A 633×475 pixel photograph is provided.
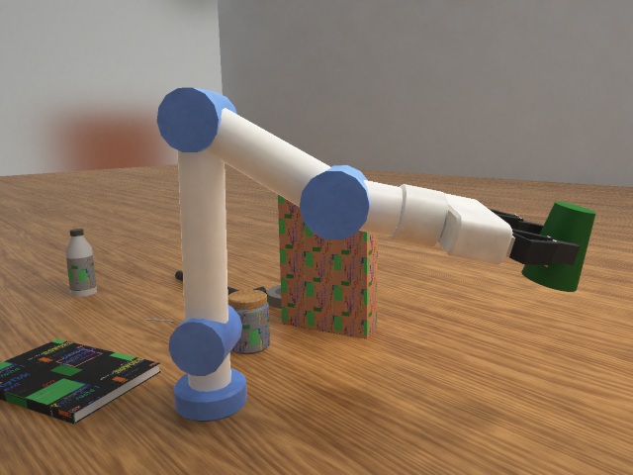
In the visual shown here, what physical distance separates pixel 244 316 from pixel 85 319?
0.423 meters

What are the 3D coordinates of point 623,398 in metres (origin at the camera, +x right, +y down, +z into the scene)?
(0.443, 0.232, 0.748)

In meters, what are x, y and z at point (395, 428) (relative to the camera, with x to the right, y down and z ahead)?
(0.103, 0.252, 0.683)

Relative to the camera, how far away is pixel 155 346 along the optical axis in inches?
37.59

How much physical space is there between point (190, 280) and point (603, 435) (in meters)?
0.567

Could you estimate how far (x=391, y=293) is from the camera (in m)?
1.234

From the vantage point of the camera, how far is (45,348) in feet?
3.003

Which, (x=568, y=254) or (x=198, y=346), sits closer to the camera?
(x=568, y=254)

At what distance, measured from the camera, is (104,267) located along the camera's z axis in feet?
4.966

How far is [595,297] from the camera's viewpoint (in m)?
1.180

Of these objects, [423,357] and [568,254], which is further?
[423,357]

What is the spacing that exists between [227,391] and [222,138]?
1.132 ft

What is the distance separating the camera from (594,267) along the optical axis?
142.0cm

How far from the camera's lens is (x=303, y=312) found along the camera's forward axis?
1.024 m

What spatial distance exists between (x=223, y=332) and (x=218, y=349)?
0.024 meters

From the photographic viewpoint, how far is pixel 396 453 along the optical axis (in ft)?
2.071

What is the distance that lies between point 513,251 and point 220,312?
0.383 m

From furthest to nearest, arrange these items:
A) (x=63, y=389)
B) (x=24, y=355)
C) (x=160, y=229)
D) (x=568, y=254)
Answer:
(x=160, y=229) > (x=24, y=355) > (x=63, y=389) > (x=568, y=254)

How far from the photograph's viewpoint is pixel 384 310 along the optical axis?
44.20 inches

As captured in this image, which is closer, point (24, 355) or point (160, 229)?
point (24, 355)

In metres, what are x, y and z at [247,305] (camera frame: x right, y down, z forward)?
(-0.118, 0.117, 0.894)

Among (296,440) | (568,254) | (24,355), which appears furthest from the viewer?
(24,355)

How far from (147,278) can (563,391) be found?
1.037 m
